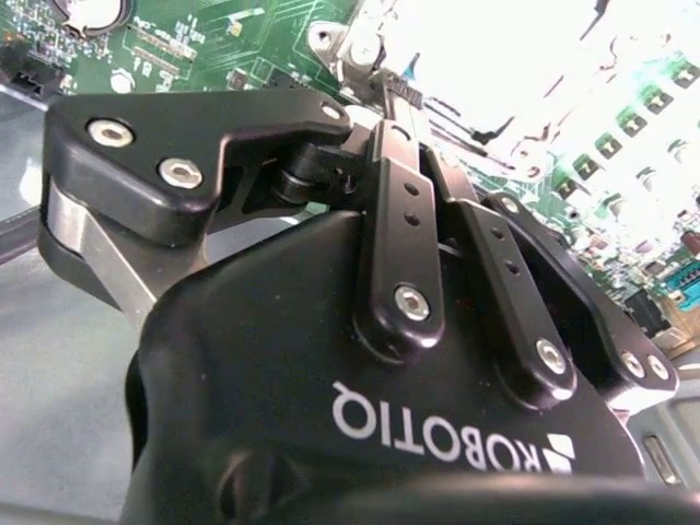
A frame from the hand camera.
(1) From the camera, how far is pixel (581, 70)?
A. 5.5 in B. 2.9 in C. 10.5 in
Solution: A
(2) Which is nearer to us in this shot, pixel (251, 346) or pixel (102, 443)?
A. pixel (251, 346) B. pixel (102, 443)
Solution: A
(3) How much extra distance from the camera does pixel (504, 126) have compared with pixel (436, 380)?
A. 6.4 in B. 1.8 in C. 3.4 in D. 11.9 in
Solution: C
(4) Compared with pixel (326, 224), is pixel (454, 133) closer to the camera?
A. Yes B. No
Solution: B
